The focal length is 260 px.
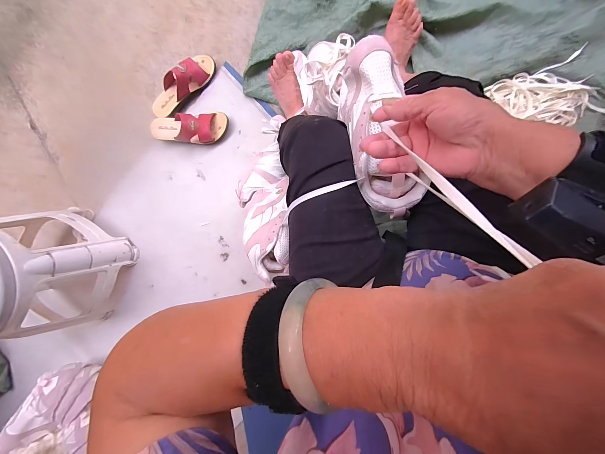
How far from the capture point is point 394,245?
0.40 meters

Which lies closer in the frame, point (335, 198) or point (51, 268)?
point (335, 198)

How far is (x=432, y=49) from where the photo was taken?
67.2cm

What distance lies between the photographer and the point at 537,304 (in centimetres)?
9.4

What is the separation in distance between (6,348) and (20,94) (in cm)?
85.6

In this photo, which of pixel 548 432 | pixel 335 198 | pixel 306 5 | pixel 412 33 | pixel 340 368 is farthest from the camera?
pixel 306 5

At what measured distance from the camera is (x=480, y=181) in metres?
0.23

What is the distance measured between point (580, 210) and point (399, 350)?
163 mm

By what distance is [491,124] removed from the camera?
7.94 inches

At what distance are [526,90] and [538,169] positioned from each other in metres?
0.67

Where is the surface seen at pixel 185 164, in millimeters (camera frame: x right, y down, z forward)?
(-351, -189, 795)

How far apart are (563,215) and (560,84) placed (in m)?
0.76

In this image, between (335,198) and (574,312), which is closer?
(574,312)

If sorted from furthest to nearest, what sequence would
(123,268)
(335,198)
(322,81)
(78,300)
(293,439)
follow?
(78,300) > (123,268) > (322,81) > (335,198) > (293,439)

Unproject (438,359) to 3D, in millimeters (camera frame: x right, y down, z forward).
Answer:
(51, 50, 100)

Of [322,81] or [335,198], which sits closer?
[335,198]

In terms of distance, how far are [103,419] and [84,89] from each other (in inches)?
43.39

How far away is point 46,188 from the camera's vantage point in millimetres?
892

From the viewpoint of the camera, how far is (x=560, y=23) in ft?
2.12

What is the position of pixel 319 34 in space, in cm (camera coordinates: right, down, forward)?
(4.6, -51.3, 70.5)

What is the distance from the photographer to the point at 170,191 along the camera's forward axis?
81.7cm

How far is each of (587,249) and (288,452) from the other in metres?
0.23

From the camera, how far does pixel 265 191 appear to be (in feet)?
1.92
